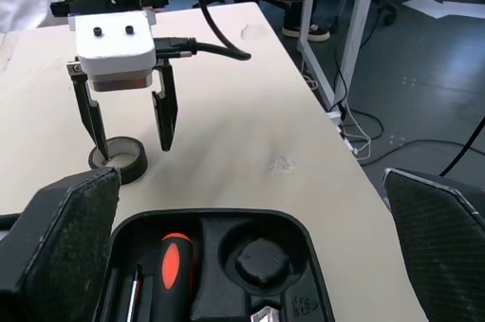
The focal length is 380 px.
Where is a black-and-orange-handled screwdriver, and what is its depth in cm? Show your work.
Pixel: (171, 300)
Endpoints: (151, 314), (186, 318)
Size in the image = √((186 − 151)² + (318 − 314)²) = 35 px
Physical size ≈ 2.1 cm
Depth = focal length × physical size ÷ size in the image = 380 × 2.1 ÷ 35 = 22.8 cm
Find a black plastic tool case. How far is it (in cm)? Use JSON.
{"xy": [255, 261], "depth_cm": 26.0}
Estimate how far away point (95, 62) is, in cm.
21.2
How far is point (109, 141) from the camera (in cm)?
38.6
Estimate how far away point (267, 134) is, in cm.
41.9
